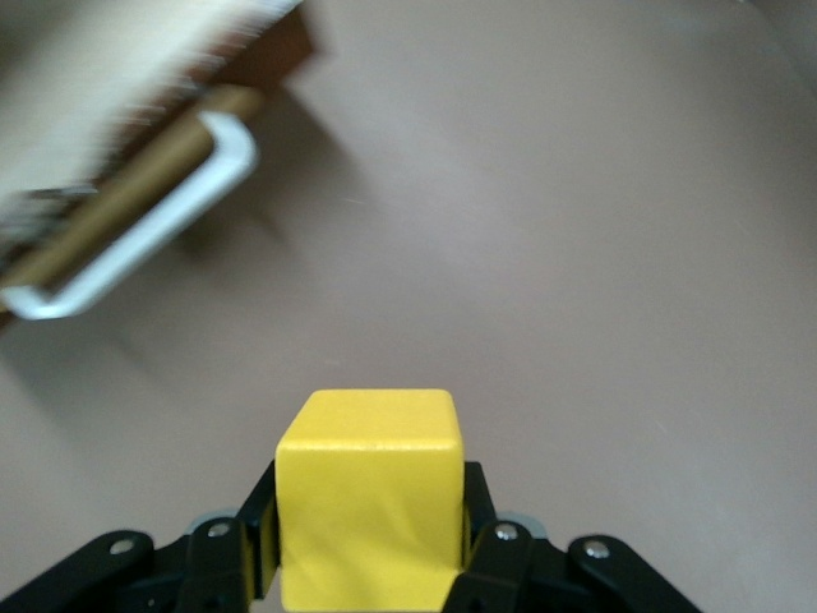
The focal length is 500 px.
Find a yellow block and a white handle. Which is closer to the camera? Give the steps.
Yellow block: at (370, 460), depth ~ 13.2 cm
White handle: at (234, 156), depth ~ 29.1 cm
Compare the depths: 13.2 < 29.1
Answer: yellow block
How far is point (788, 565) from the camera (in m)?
0.429
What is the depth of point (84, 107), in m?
0.324
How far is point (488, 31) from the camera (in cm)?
44.1
